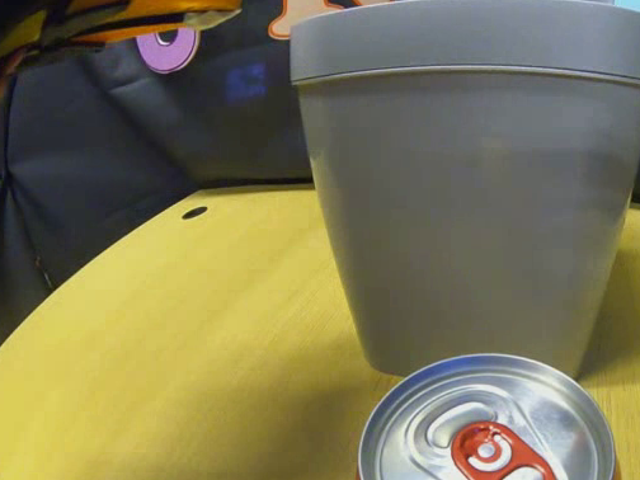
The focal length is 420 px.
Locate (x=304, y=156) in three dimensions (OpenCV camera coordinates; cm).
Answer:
(-3.8, -16.7, 71.8)

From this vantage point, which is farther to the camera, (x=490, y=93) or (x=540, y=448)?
(x=490, y=93)

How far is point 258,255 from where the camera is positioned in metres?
0.568

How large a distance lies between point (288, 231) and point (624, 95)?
1.670 ft

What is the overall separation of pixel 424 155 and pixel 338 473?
234mm

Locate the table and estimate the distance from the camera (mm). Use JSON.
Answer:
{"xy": [187, 370], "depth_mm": 386}

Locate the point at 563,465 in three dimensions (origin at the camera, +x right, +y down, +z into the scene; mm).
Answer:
(52, 58, 66)

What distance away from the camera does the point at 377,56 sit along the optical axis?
7.31 inches

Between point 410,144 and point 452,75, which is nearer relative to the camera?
point 452,75

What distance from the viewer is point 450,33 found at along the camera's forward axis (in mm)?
164

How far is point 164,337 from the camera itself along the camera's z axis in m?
0.450

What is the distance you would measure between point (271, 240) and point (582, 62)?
503 mm

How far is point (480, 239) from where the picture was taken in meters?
0.209

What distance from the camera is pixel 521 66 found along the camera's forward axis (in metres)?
0.155

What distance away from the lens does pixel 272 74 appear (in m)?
0.639

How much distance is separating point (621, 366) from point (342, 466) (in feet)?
0.789

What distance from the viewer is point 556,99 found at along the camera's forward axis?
0.508 feet

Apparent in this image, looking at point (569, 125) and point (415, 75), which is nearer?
point (569, 125)
